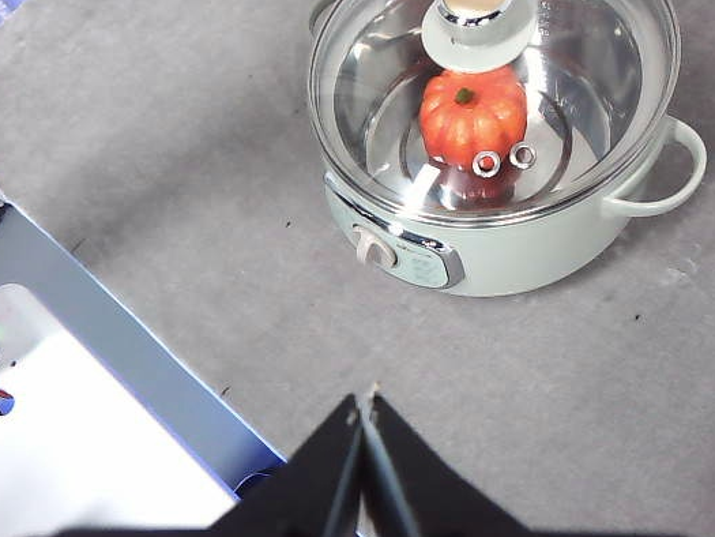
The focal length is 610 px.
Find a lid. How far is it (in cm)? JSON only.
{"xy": [380, 63], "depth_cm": 49.6}
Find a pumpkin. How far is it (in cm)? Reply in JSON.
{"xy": [467, 116], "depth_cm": 43.4}
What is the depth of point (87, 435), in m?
0.52
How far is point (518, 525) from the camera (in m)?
0.08
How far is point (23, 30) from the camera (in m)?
0.73
